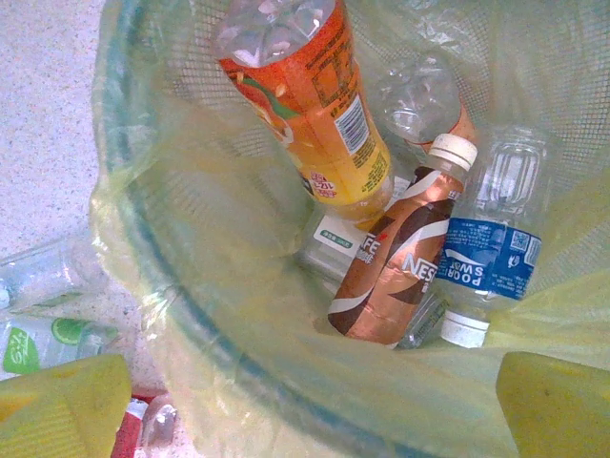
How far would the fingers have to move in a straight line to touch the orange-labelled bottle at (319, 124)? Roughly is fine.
5 inches.
